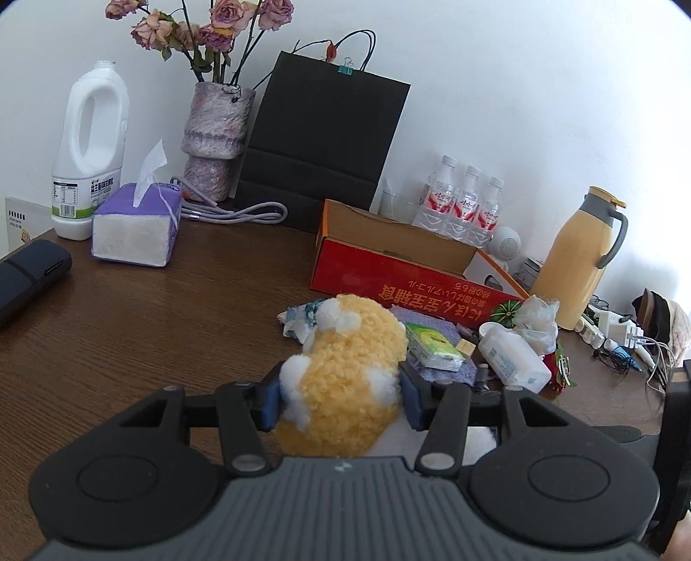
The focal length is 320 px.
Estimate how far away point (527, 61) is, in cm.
53.0
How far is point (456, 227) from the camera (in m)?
0.666
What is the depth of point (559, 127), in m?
0.600
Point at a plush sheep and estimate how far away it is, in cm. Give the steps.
Position in the image: (346, 371)
Endpoints: (280, 370), (399, 384)
Apparent size = sqrt((399 - 280)^2 + (384 - 370)^2) = 120 px
True size ≈ 5.0 cm
Distance = focal length * true size / apparent size = 320 * 5.0 / 120 = 13.3 cm
